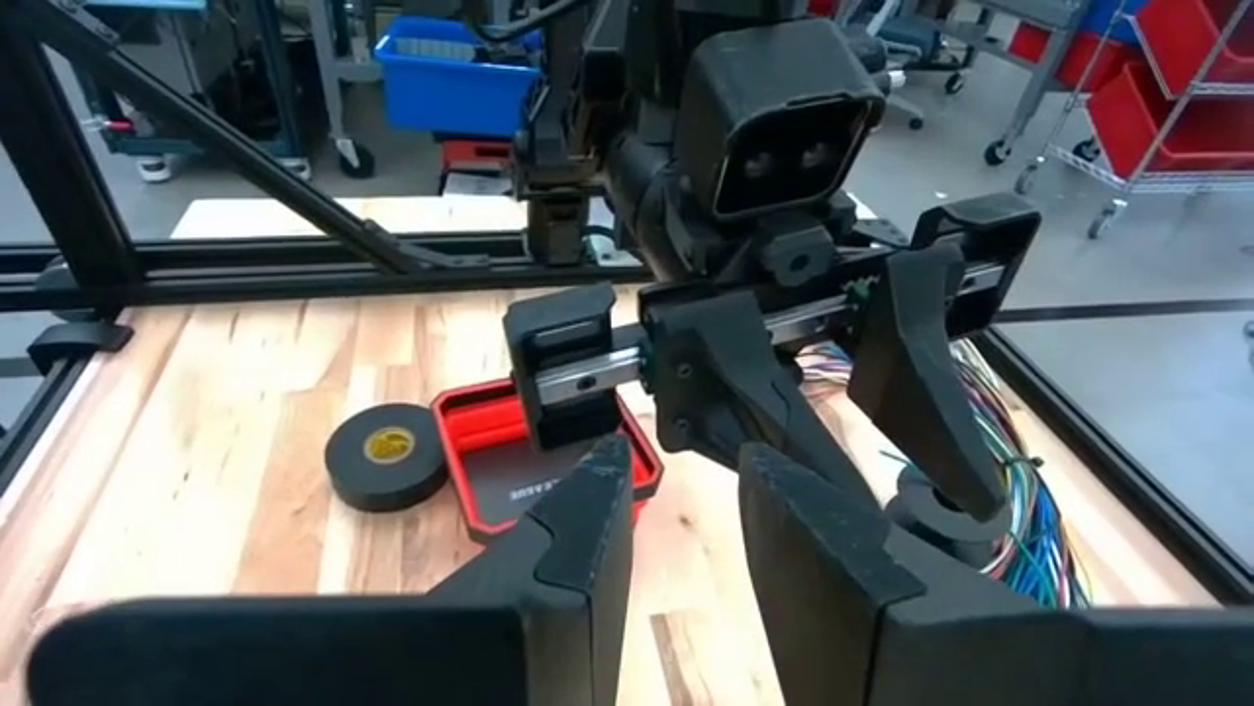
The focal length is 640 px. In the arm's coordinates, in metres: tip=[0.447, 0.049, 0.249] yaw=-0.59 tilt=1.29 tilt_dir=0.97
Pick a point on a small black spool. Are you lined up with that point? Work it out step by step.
Small black spool: at (921, 508)
Going straight down, the gripper lands: below the image
Error right in the image ~ 0.178 m
Error up in the image ~ 0.178 m
Image right, in the arm's axes = (cos(yaw), sin(yaw)) = (cos(-0.59), sin(-0.59)) = (0.831, -0.556)
Image up, in the arm's axes = (-sin(yaw), cos(yaw)) = (0.556, 0.831)
Move = error right * image right + error up * image up = 0.178 * (0.831, -0.556) + 0.178 * (0.556, 0.831) = (0.247, 0.049) m
Goal = tip + move = (0.447, 0.049) + (0.247, 0.049) = (0.694, 0.098) m
Distance to move = sqrt(0.247**2 + 0.049**2) = 0.252 m
Lined up (within 0.02 m)? 0.252 >= 0.02, so no
